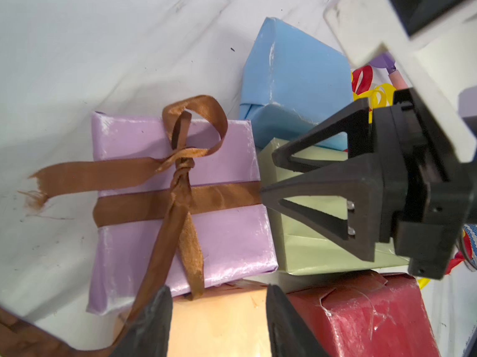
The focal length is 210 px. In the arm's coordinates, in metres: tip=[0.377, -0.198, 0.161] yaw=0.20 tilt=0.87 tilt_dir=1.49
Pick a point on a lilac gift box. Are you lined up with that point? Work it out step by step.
Lilac gift box: at (220, 240)
Where the gripper would land if lowered vertically: (196, 284)
Offset right in the picture ~ 0.018 m
Offset up in the picture ~ 0.029 m
Picture right, in the arm's axes = (cos(yaw), sin(yaw)) = (cos(0.20), sin(0.20)) = (0.980, 0.199)
Picture up, in the arm's axes = (-sin(yaw), cos(yaw)) = (-0.199, 0.980)
Move = offset right * picture right + offset up * picture up = 0.018 * (0.980, 0.199) + 0.029 * (-0.199, 0.980) = (0.012, 0.032) m
New position = tip + move = (0.377, -0.198) + (0.012, 0.032) = (0.389, -0.166) m
Length of the move = sqrt(0.012**2 + 0.032**2) = 0.034 m
Lined up (within 0.02 m)? 0.034 >= 0.02, so no
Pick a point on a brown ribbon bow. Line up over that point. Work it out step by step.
Brown ribbon bow: at (184, 165)
Where the gripper would land if lowered vertically: (196, 284)
Offset right in the picture ~ -0.016 m
Offset up in the picture ~ 0.076 m
Picture right, in the arm's axes = (cos(yaw), sin(yaw)) = (cos(0.20), sin(0.20)) = (0.980, 0.199)
Picture up, in the arm's axes = (-sin(yaw), cos(yaw)) = (-0.199, 0.980)
Move = offset right * picture right + offset up * picture up = -0.016 * (0.980, 0.199) + 0.076 * (-0.199, 0.980) = (-0.031, 0.071) m
New position = tip + move = (0.377, -0.198) + (-0.031, 0.071) = (0.346, -0.127) m
Length of the move = sqrt((-0.031)**2 + 0.071**2) = 0.077 m
Already lined up (within 0.02 m)? 0.077 >= 0.02, so no
